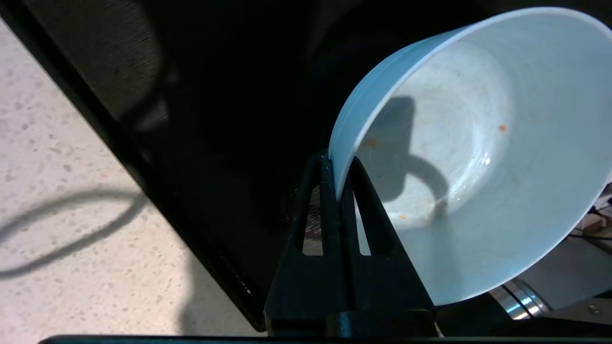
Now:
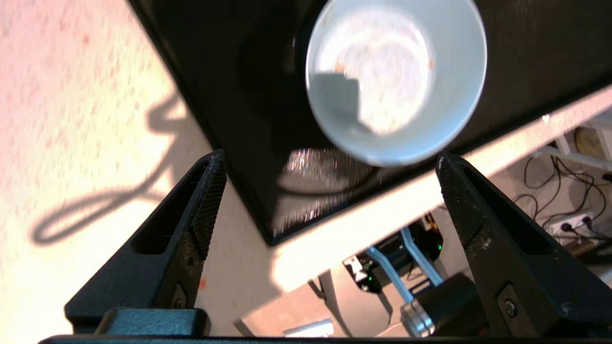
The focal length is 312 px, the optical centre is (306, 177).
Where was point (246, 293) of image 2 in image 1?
out of view
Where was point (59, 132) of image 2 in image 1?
out of view
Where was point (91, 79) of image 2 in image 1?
out of view
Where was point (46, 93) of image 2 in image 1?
out of view
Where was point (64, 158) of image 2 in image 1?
out of view
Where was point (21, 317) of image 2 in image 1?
out of view
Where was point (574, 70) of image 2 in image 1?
out of view
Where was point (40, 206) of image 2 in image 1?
out of view
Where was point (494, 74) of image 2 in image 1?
hidden
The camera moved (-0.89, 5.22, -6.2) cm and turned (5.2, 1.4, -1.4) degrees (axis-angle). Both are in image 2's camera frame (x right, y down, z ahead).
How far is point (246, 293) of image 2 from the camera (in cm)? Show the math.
Match in image 1: out of view, so can't triangulate
Depth by eye: about 26.2 cm
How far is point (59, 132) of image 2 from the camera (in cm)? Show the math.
Match in image 1: out of view, so can't triangulate
Depth by eye: about 20.3 cm
